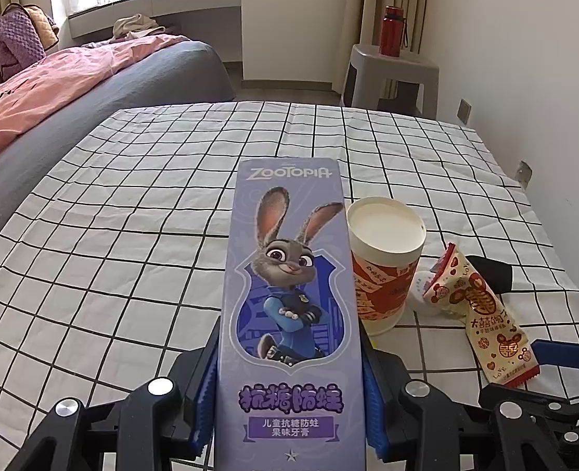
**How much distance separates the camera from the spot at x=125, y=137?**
45.6 cm

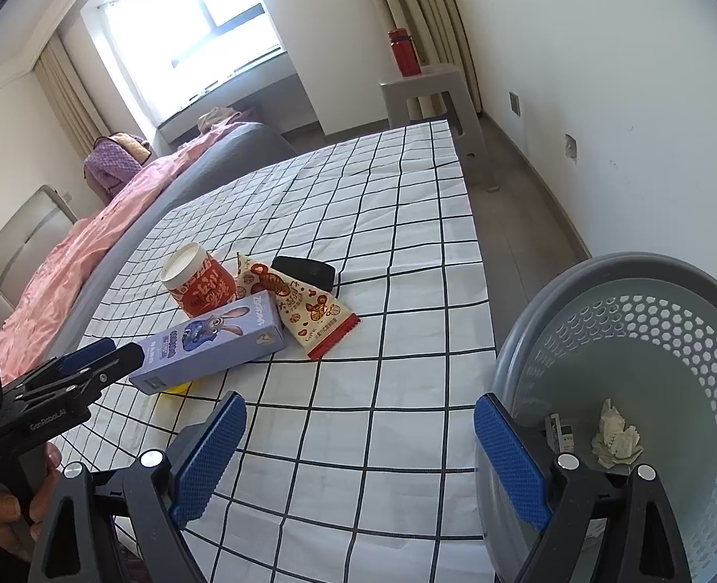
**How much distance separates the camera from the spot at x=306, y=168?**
52.8 cm

